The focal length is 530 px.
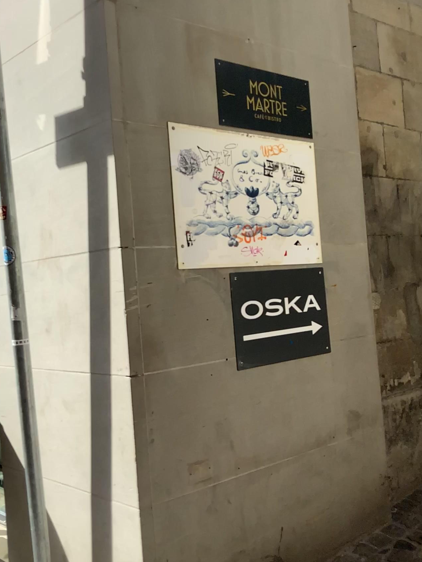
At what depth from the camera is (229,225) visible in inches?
85.1

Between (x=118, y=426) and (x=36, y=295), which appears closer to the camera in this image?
(x=118, y=426)

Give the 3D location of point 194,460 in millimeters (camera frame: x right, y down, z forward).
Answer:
(-61, 680, 2003)

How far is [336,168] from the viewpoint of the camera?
2581mm

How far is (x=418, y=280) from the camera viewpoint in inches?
120

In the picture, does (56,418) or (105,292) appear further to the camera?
(56,418)

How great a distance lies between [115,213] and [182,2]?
0.92 meters

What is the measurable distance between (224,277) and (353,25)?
5.78 feet

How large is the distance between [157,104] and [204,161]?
0.29 m

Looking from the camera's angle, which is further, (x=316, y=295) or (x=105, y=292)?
(x=316, y=295)

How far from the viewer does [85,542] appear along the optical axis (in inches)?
82.0

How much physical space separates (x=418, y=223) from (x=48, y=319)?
216 centimetres

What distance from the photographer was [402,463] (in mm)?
2871

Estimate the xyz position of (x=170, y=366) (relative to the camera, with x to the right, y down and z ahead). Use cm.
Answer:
(-15, 32, 196)

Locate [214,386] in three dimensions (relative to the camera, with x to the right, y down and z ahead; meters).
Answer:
(0.01, 0.42, 2.08)

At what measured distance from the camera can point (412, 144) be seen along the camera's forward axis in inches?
124

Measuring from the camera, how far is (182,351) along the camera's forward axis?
78.7 inches

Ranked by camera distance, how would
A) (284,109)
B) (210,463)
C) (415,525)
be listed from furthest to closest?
(415,525)
(284,109)
(210,463)

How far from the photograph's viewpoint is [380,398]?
2.78m

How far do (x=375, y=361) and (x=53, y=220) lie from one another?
171 cm

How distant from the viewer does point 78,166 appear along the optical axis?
202cm

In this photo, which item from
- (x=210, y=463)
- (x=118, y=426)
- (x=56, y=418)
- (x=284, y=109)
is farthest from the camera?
(x=284, y=109)

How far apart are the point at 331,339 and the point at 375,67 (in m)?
1.61
